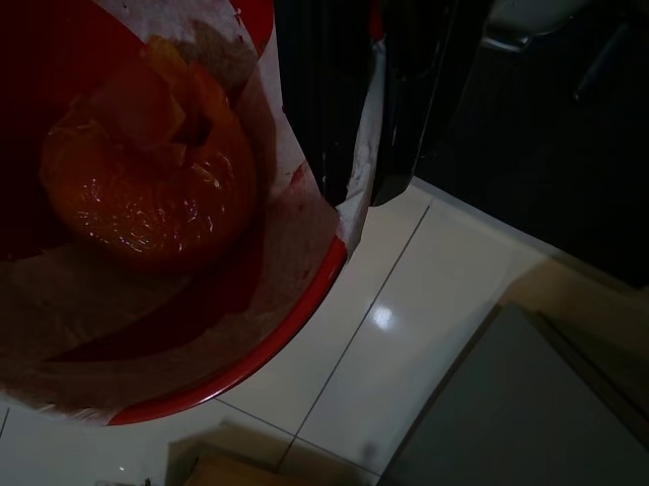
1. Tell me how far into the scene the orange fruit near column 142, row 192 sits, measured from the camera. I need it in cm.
19.3 centimetres
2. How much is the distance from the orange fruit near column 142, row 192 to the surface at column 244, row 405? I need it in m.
0.757 metres
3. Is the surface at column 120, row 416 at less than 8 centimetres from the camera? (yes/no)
no
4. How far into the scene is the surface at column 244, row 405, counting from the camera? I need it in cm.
85.4 centimetres
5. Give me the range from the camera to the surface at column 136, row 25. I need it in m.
0.232 metres
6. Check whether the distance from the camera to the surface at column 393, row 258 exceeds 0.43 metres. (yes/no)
yes
